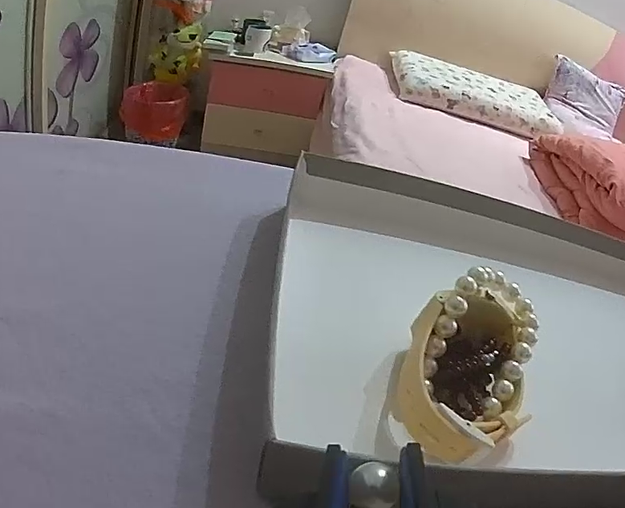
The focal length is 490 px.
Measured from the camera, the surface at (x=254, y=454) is 16.5 centimeters away.
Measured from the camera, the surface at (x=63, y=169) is 30.3 centimeters away.
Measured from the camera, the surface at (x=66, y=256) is 23.3 centimeters away.
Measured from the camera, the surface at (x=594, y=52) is 186.3 centimeters away.
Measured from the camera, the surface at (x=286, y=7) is 190.7 centimeters away.
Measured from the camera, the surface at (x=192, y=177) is 32.1 centimeters away.
